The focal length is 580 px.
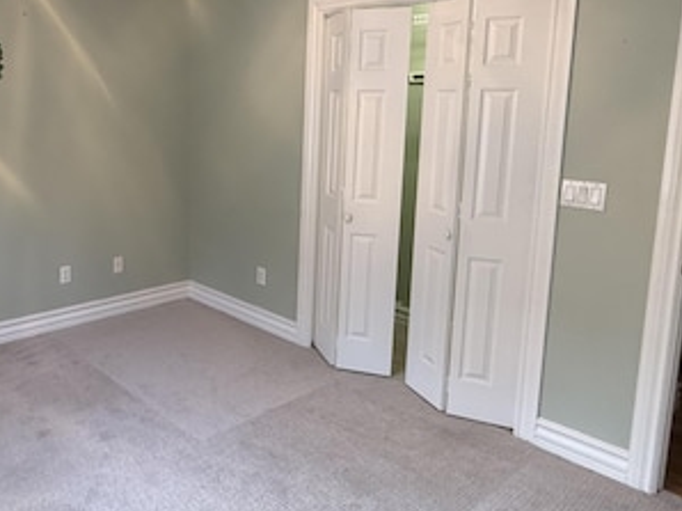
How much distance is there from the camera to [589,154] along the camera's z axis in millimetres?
2681

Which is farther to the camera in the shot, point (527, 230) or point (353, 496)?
point (527, 230)

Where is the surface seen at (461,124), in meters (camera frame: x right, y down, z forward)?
(0.53, -0.64, 2.94)

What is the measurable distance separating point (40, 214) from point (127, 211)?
651 millimetres

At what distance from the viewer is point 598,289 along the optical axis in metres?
2.76

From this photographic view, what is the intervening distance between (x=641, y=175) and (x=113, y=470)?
93.8 inches

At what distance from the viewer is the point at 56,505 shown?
6.87 ft

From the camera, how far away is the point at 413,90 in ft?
13.2

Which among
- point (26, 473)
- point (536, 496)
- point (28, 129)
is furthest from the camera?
point (28, 129)

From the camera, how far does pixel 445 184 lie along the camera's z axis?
3.06 metres

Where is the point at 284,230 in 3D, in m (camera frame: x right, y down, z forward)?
(-0.39, -0.18, 3.80)

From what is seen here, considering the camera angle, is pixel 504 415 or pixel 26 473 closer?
pixel 26 473

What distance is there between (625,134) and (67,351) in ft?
9.82

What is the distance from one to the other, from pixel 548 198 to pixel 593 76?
1.73ft

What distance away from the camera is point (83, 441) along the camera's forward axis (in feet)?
8.14

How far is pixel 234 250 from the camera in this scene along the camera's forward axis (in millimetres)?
4100

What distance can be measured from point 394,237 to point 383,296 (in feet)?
1.11

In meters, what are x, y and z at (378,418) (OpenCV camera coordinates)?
(0.13, 0.76, 3.06)

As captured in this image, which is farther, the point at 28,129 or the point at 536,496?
the point at 28,129

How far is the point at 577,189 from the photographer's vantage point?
273cm

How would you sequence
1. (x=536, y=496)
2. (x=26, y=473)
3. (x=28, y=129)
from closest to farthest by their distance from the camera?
(x=26, y=473), (x=536, y=496), (x=28, y=129)

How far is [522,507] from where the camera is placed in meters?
2.55

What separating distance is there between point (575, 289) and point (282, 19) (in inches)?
85.5
